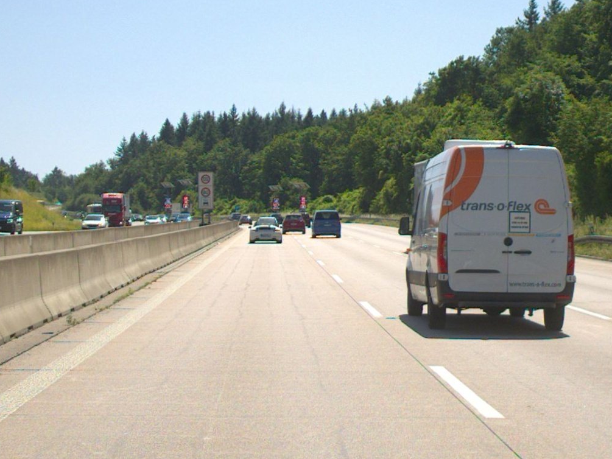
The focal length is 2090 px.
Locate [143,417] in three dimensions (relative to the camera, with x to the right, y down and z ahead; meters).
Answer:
(-1.31, 1.51, 16.85)

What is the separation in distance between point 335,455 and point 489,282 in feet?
42.7

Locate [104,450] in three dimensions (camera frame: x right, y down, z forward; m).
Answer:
(-1.40, 1.53, 14.56)

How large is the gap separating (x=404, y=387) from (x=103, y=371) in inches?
139

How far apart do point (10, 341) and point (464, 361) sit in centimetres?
534

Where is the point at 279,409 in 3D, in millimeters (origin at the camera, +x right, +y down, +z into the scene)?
(-227, 1522, 17681)

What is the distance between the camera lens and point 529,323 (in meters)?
28.9

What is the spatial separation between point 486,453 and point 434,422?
7.64 feet

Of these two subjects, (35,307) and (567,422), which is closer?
(567,422)

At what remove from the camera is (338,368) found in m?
22.6

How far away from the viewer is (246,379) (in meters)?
20.9

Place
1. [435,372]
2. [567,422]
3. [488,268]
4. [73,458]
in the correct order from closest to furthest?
[73,458]
[567,422]
[435,372]
[488,268]

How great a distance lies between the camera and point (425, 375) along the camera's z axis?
853 inches

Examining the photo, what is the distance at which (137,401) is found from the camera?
18.4m

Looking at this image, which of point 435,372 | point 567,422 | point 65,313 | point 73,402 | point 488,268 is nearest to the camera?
point 567,422

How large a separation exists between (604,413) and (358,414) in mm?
2157

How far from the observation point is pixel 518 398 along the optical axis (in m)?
19.0

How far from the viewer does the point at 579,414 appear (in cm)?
1754

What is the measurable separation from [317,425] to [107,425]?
1.63m

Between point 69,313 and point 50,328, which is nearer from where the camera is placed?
point 50,328

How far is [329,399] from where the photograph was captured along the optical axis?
61.5ft

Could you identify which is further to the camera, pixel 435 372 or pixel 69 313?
pixel 69 313

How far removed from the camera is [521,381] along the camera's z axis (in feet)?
68.9
